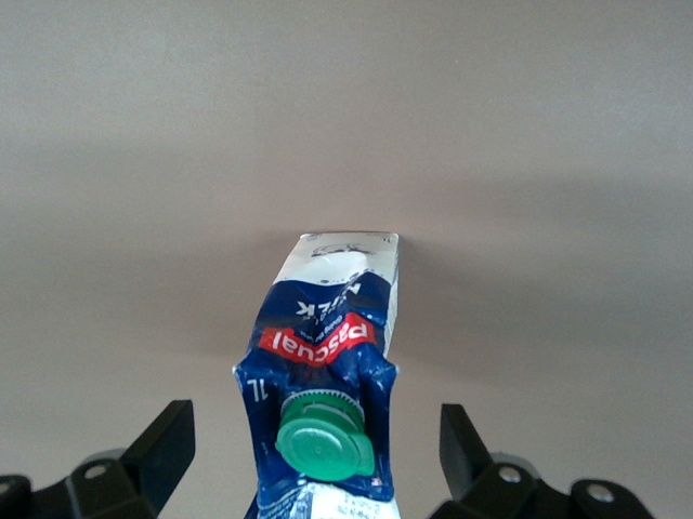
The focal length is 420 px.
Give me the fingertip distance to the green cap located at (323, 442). 0.024 m
